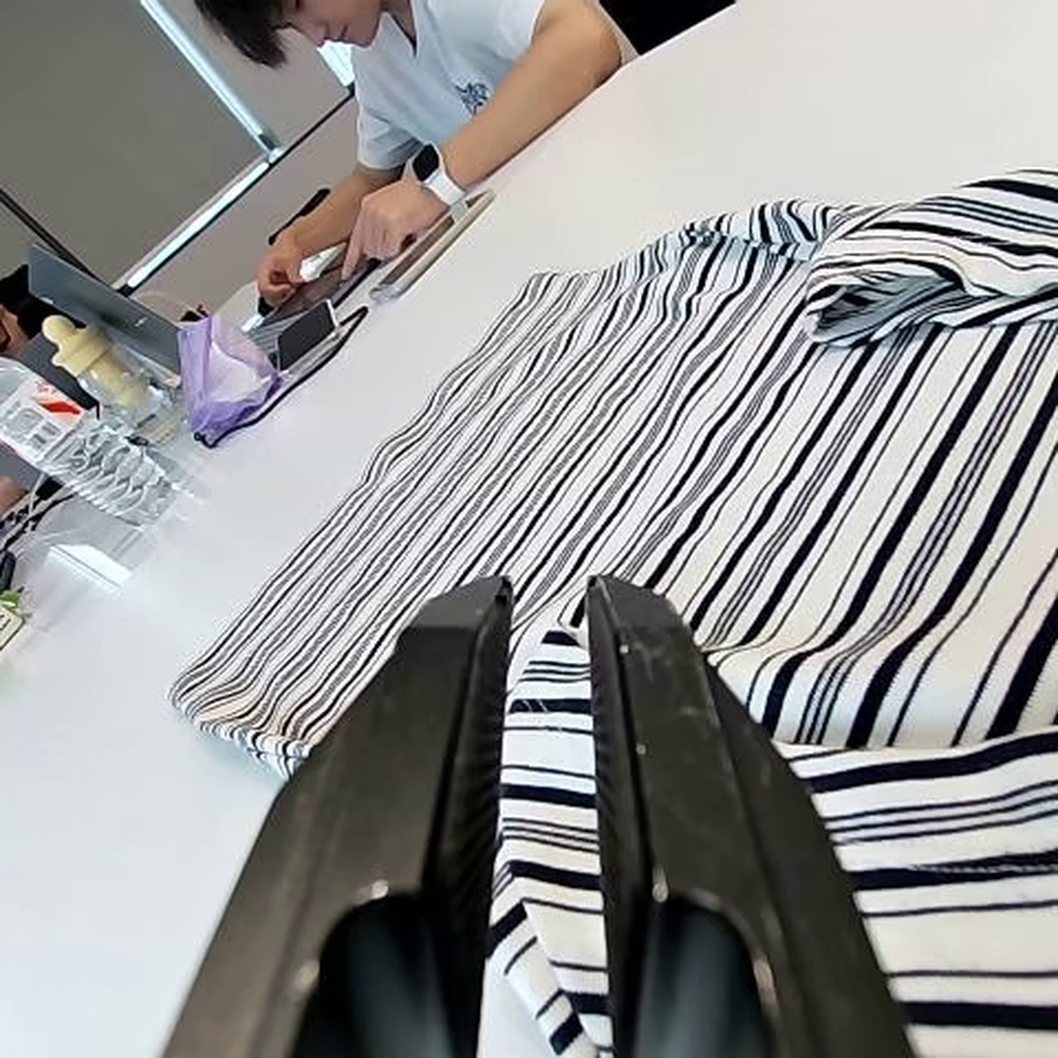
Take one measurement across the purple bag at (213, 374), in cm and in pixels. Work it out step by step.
Physical size ~ 9.1 cm
Endpoints: (184, 395), (257, 346)
Apparent size = sqrt((257 - 184)**2 + (395 - 346)**2) = 88 px
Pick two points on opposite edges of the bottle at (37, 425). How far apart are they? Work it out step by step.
Physical size ~ 6.1 cm
Endpoints: (18, 455), (60, 393)
Apparent size = sqrt((60 - 18)**2 + (455 - 393)**2) = 75 px
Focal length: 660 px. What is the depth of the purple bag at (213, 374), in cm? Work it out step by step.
Depth = focal length * physical size / apparent size = 660 * 9.1 / 88 = 68.2 cm
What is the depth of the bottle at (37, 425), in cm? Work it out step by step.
Depth = focal length * physical size / apparent size = 660 * 6.1 / 75 = 53.7 cm
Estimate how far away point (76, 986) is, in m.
0.230
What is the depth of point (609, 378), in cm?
30.8
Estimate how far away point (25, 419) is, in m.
0.539
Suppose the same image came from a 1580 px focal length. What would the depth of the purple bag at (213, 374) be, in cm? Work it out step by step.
Depth = focal length * physical size / apparent size = 1580 * 9.1 / 88 = 163.4 cm
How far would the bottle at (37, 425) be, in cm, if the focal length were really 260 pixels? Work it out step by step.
Depth = focal length * physical size / apparent size = 260 * 6.1 / 75 = 21.1 cm
